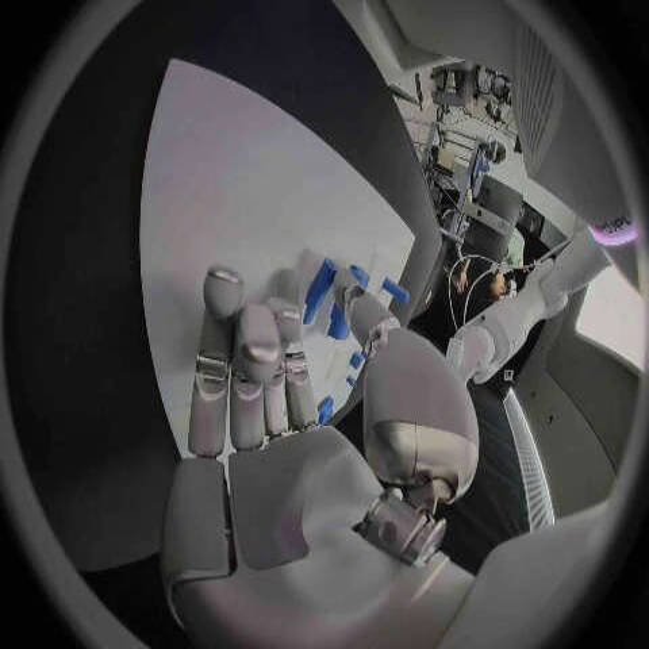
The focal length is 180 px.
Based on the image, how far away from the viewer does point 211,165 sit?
0.068 m

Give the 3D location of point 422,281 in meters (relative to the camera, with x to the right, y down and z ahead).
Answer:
(0.347, -0.115, 0.562)

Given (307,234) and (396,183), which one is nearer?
(307,234)

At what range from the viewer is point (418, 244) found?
1.177ft

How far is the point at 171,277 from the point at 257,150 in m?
0.074

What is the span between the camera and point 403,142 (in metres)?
0.167

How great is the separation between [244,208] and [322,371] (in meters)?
0.211

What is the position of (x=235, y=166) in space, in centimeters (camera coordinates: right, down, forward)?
(-4.6, -6.8, 7.8)

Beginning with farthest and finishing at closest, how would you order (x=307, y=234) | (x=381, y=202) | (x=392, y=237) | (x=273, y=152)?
1. (x=392, y=237)
2. (x=381, y=202)
3. (x=307, y=234)
4. (x=273, y=152)

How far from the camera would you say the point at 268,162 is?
0.291 ft

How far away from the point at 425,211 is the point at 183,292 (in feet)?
1.333

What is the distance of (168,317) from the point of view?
8.4cm

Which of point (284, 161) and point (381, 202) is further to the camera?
point (381, 202)

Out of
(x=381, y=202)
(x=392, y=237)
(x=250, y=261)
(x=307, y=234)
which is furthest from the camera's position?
(x=392, y=237)

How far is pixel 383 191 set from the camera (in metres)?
0.182

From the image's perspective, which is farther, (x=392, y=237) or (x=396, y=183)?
(x=392, y=237)

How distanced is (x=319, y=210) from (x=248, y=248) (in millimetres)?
62

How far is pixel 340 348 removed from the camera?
0.897ft

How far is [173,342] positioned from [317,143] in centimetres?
14.3

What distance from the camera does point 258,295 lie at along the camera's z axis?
128 millimetres

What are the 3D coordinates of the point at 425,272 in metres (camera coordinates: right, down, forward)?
(0.344, -0.137, 0.536)

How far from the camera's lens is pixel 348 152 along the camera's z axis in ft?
0.409

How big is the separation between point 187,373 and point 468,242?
57.30 inches
